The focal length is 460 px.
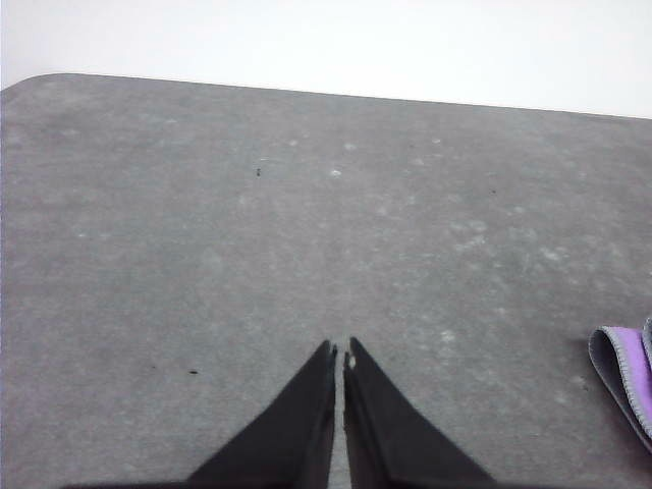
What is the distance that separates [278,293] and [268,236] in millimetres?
70

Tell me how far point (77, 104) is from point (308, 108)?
0.29m

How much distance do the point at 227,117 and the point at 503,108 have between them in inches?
16.52

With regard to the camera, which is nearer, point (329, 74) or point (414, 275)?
point (414, 275)

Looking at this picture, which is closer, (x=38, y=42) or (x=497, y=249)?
(x=497, y=249)

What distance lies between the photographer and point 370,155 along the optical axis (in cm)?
52.1

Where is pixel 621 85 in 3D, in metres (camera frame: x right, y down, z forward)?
(0.425, -0.239, 0.698)

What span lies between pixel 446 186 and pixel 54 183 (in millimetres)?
363

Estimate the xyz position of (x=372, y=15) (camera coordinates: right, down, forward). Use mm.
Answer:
(45, -313, 638)

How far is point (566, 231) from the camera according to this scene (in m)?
0.41

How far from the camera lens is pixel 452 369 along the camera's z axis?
0.887 feet

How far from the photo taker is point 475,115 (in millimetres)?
679

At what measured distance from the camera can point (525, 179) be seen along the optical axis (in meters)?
0.50

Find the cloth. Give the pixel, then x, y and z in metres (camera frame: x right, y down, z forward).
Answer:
[630,369], at (0.159, 0.069, 0.254)

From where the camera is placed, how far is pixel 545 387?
265mm

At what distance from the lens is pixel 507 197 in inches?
18.24

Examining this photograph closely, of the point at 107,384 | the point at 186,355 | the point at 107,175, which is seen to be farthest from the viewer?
the point at 107,175

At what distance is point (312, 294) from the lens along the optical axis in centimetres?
31.3
